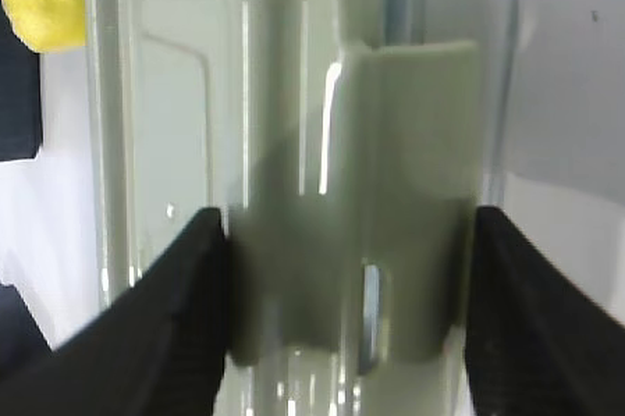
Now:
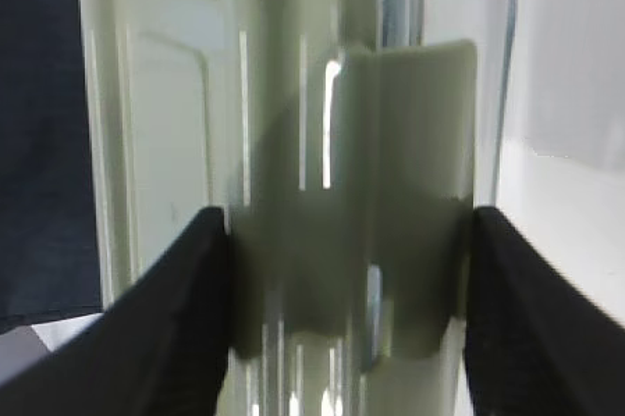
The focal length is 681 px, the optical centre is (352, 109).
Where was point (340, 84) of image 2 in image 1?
moved
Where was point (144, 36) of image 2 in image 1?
moved
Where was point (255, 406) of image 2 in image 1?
moved
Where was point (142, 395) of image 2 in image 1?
on the gripper
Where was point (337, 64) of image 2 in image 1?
moved
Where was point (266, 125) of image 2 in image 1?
moved
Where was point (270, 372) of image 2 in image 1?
moved
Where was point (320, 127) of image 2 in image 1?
moved
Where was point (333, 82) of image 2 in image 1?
moved
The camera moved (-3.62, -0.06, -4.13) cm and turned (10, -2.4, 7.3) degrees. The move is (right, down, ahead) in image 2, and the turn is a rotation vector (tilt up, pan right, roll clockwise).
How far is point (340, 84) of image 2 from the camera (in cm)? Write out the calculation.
In image 1: it moved, so can't triangulate
Depth ≈ 9.3 cm
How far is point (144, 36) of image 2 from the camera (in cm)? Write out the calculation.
In image 1: it moved, so can't triangulate
Depth ≈ 13.2 cm
